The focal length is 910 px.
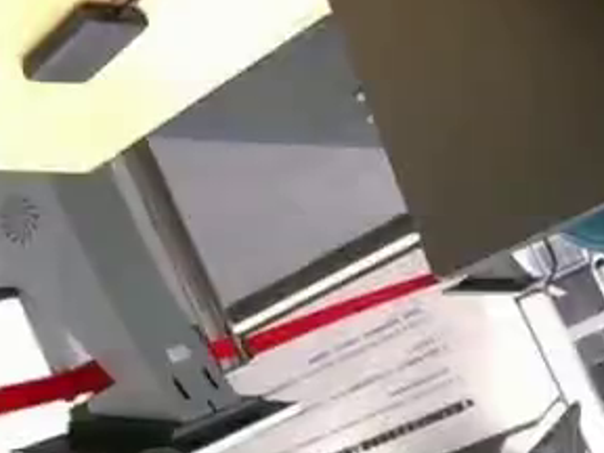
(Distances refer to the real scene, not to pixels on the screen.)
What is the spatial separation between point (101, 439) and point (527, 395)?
4.837 metres

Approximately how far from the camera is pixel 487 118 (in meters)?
0.357

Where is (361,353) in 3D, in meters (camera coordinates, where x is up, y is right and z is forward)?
(-0.851, 0.399, 6.005)

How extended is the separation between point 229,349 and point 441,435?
407.9 cm

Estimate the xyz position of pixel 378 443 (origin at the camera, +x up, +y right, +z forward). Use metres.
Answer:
(-1.437, 0.506, 5.907)

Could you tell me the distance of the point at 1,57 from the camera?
564mm

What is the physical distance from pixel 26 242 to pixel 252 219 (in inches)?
120.91

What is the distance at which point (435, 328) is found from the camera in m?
6.033

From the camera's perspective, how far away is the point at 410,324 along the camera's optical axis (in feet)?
19.803

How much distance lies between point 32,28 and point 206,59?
7.12 inches

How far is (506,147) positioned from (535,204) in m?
0.026

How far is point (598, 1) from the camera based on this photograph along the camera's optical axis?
34.4 cm

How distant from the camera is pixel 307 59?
125.35 inches

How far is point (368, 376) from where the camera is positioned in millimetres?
5978

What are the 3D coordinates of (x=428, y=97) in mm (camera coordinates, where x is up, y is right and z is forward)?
(52, 51, 371)

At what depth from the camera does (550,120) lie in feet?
1.130

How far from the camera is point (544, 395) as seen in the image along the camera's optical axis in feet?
19.499

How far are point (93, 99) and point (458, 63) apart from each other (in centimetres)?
38.3
